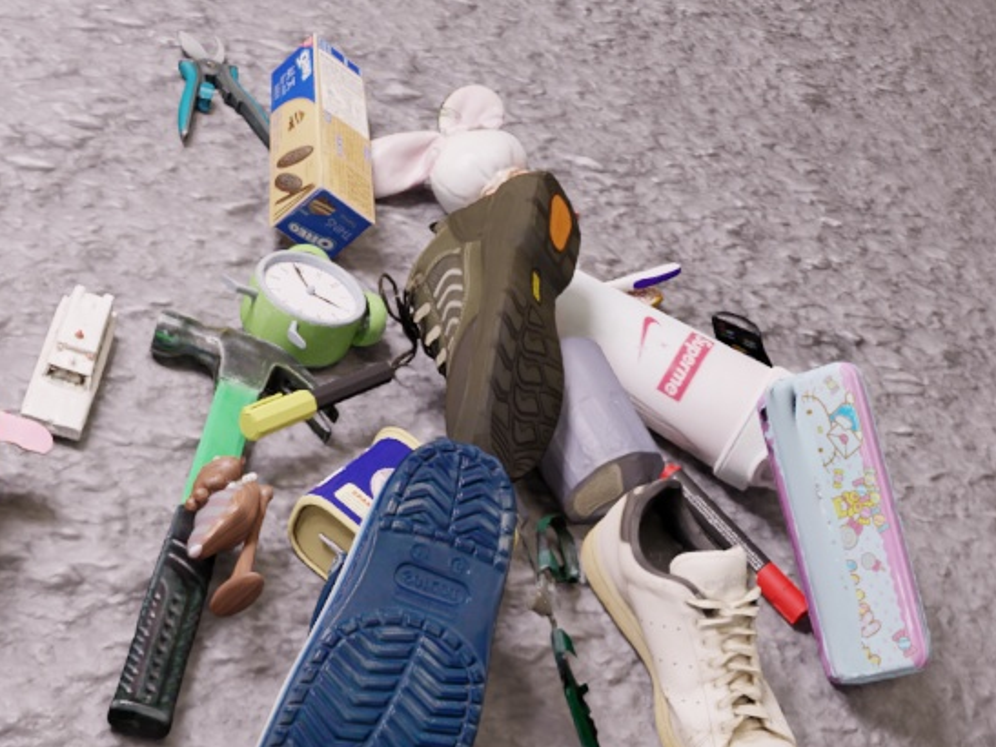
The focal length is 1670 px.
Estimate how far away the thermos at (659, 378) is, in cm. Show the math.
Edge pixels: (577, 270), (770, 486)
Real size across the line of sight ~ 21.5 cm
Size in pixels = sqrt((770 - 577)**2 + (486 - 270)**2) = 290 px
Distance from the camera = focal length * real size / size in pixels = 1670 * 21.5 / 290 = 123.8 cm
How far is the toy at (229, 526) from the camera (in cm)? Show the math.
Edge pixels: (233, 457), (217, 615)
Real size across the line of sight ~ 9.1 cm
Size in pixels = sqrt((233 - 217)**2 + (615 - 457)**2) = 159 px
Distance from the camera = focal length * real size / size in pixels = 1670 * 9.1 / 159 = 95.6 cm
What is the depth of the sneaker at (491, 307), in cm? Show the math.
Edge pixels: (544, 171), (508, 476)
Real size across the line of sight ~ 20.7 cm
Size in pixels = sqrt((544 - 508)**2 + (476 - 171)**2) = 307 px
Distance from the camera = focal length * real size / size in pixels = 1670 * 20.7 / 307 = 112.6 cm
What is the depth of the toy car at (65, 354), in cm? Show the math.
Edge pixels: (104, 293), (55, 435)
Real size across the line of sight ~ 9.4 cm
Size in pixels = sqrt((104 - 55)**2 + (435 - 293)**2) = 150 px
Distance from the camera = focal length * real size / size in pixels = 1670 * 9.4 / 150 = 104.7 cm
